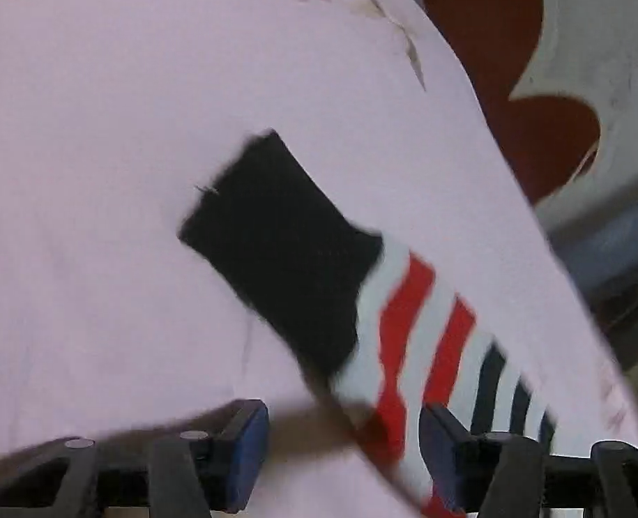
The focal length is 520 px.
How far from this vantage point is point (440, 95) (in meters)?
0.423

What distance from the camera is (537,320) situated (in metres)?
0.370

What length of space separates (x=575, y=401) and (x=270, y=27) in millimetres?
340

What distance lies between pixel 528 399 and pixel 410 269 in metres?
0.124

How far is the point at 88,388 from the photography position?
0.326 ft

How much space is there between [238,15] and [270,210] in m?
0.096

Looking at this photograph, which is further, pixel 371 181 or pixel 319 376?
pixel 371 181

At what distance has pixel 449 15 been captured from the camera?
170.7cm

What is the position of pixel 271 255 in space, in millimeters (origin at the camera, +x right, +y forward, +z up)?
(-15, 165, 1)

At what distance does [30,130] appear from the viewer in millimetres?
111

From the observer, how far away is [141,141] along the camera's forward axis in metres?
0.140

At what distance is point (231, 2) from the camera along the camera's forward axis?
20.6 cm

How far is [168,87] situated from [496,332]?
0.725 ft

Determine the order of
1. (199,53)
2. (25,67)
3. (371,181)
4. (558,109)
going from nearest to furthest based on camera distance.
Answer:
(25,67)
(199,53)
(371,181)
(558,109)

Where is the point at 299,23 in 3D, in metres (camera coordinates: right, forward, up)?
(-0.011, 0.254, 0.123)

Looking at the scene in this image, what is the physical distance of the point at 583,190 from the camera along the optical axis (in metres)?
1.565

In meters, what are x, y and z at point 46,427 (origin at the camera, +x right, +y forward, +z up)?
(-0.054, 0.088, -0.032)

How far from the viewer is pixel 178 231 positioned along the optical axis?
0.137 meters

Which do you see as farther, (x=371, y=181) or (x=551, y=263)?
(x=551, y=263)

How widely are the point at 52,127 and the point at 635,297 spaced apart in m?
1.594

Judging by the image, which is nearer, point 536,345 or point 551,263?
point 536,345

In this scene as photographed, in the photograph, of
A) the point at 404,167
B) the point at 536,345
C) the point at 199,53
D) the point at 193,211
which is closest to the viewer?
the point at 193,211
